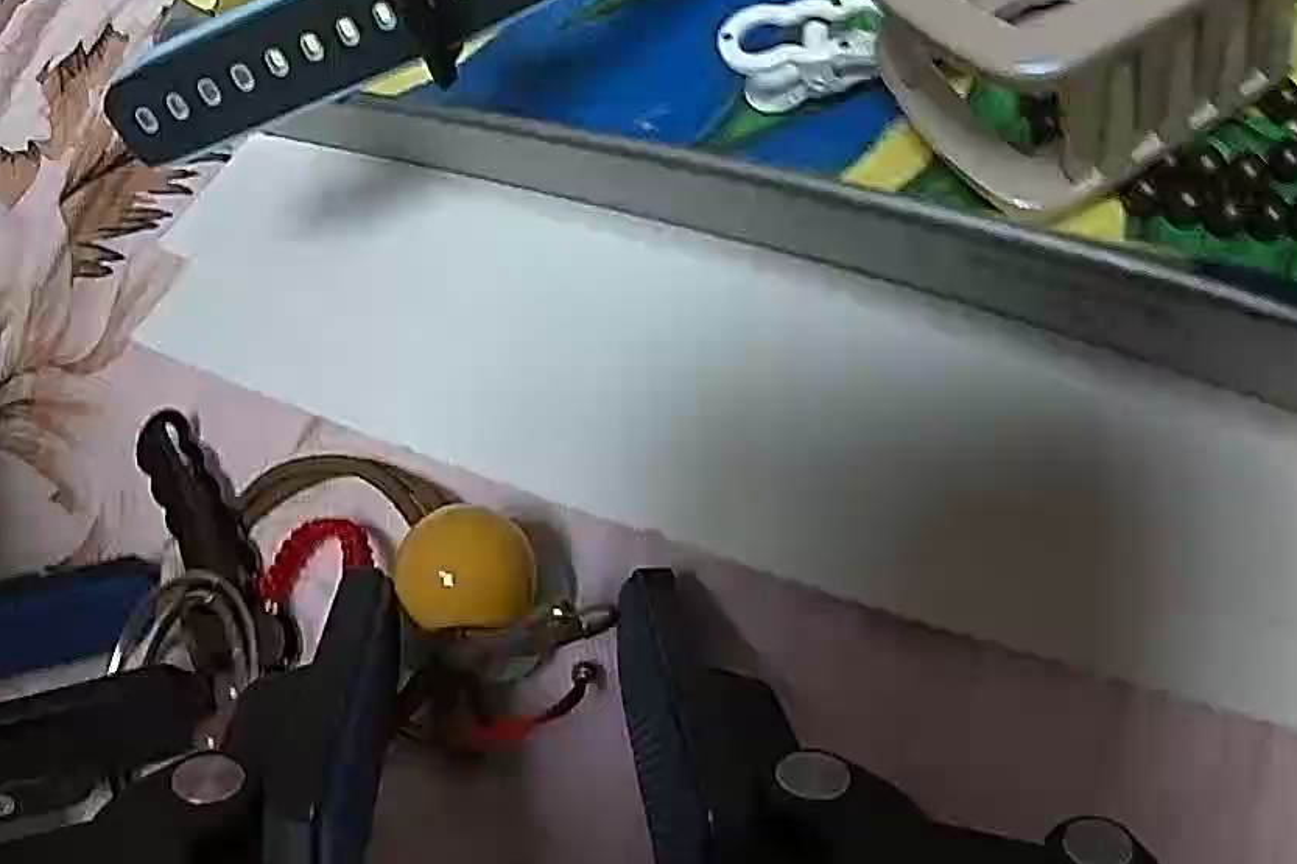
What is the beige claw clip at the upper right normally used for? Holding hair in place
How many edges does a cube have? A cube has twelve edges.
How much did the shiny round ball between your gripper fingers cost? I can't tell its price.
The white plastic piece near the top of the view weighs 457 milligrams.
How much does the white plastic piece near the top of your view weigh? It weighs 457 milligrams.
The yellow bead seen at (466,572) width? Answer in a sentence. From the image, the width of the yellow bead seen at (466,572) is estimated at 1.8 centimeters.
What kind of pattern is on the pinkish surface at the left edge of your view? Brown and pale feather- or leaf-like shapes
